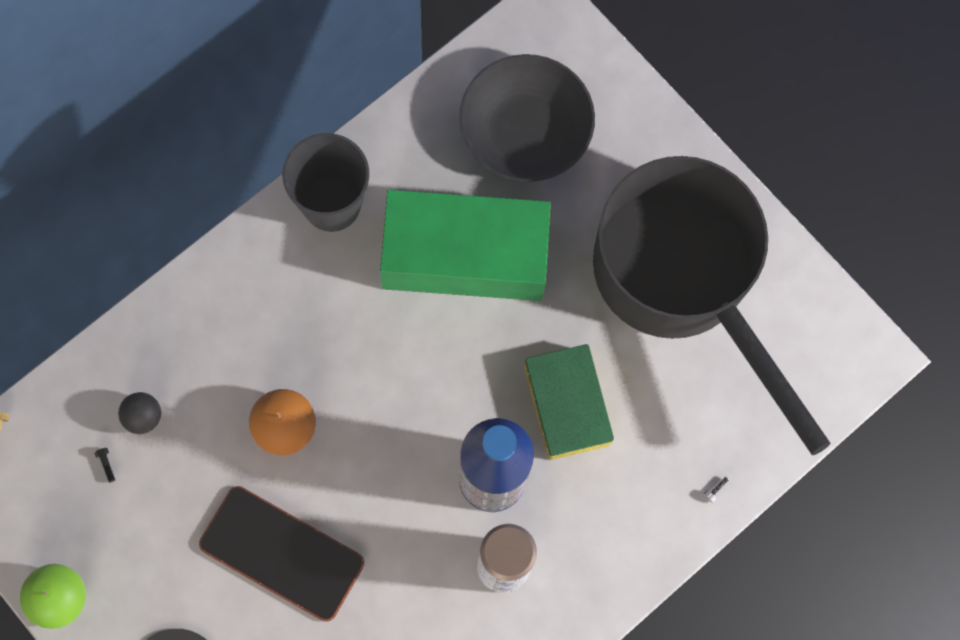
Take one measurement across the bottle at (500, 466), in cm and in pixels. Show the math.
Physical span ≈ 6.5 cm
Opposite edges: (461, 453), (528, 476)
Span in pixels = √((528 - 461)² + (476 - 453)²) = 71 px
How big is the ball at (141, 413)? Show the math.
Physical span ≈ 4.1 cm
Opposite edges: (118, 413), (160, 413)
Span in pixels = 160 - 118 = 42 px
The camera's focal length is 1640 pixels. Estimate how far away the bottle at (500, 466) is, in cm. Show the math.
Distance = focal length × physical span / span in pixels = 1640 × 6.5 / 71 = 150.1 cm
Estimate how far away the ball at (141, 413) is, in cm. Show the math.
Distance = focal length × physical span / span in pixels = 1640 × 4.1 / 42 = 160.1 cm
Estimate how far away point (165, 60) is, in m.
1.932
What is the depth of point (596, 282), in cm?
172.3
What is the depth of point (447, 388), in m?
1.693
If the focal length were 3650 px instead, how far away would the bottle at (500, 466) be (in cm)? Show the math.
Distance = focal length × physical span / span in pixels = 3650 × 6.5 / 71 = 334.2 cm
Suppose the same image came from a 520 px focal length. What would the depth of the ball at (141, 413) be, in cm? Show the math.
Distance = focal length × physical span / span in pixels = 520 × 4.1 / 42 = 50.8 cm
